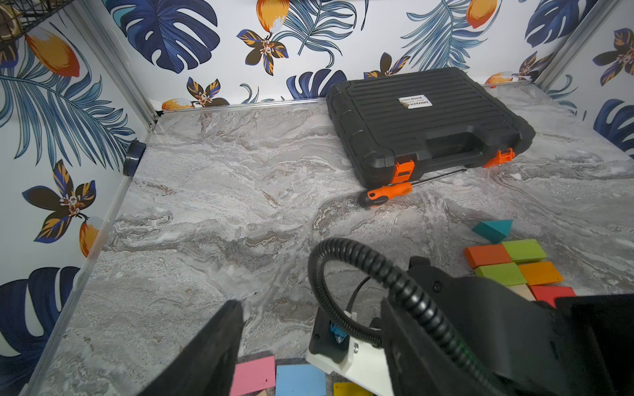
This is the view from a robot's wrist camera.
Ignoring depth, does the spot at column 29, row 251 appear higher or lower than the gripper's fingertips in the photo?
Higher.
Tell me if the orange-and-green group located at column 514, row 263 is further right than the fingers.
Yes.
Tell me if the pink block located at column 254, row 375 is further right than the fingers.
No.
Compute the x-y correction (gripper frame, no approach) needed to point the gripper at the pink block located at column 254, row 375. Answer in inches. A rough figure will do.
3 inches to the left and 9 inches down.
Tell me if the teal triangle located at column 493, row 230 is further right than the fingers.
Yes.
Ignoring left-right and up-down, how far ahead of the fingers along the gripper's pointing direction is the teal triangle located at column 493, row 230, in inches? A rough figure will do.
Roughly 9 inches.
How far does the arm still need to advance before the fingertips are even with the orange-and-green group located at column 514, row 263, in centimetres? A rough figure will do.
Roughly 20 centimetres.
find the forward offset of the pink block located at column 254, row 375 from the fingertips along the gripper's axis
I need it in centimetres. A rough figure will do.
Roughly 8 centimetres.
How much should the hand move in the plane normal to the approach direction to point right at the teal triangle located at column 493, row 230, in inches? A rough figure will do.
12 inches to the right and 5 inches down.
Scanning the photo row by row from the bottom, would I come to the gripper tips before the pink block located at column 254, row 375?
No.
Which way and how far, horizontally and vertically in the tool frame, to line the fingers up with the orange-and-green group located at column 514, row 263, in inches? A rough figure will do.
12 inches to the right and 7 inches down.
